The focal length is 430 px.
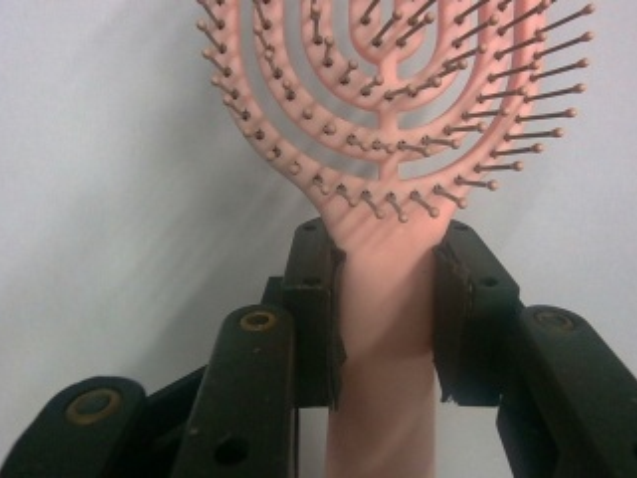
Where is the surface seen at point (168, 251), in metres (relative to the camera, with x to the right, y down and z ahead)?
(-0.052, 0.004, 0.153)

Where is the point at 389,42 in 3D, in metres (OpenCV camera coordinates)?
(0.013, -0.036, 0.078)

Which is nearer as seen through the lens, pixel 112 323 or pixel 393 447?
pixel 393 447

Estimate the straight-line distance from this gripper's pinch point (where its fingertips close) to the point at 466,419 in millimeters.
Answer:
75

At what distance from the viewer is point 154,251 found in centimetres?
15.3

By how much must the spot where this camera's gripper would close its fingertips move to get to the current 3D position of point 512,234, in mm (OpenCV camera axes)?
(55, -9, 40)

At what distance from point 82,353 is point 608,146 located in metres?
0.202

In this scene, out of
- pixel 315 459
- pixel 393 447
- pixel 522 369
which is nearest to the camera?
pixel 522 369

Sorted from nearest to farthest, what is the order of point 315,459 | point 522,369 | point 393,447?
point 522,369 → point 393,447 → point 315,459

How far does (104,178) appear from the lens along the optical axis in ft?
0.510

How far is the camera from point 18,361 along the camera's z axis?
0.495ft

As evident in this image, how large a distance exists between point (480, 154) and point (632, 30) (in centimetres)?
13.4

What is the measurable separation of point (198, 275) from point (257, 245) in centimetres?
2.3

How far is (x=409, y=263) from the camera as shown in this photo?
8.7 centimetres

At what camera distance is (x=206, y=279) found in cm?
15.2

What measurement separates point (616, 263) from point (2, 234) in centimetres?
21.8

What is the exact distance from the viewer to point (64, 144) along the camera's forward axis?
0.156m

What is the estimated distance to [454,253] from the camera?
0.277 feet

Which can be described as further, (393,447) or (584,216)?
(584,216)

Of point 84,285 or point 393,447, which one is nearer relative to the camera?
point 393,447

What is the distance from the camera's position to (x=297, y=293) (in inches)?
2.95

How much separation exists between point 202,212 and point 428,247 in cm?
9.2

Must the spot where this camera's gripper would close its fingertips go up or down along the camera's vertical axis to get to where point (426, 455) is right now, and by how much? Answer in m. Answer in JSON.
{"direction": "down", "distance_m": 0.039}

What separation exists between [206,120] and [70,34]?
0.058 meters

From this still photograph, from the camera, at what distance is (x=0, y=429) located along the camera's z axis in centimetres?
14.9

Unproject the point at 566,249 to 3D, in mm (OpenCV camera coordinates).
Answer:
(90, 4, 152)

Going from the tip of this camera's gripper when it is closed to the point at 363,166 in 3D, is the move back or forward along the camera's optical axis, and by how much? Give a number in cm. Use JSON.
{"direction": "back", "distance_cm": 3.0}
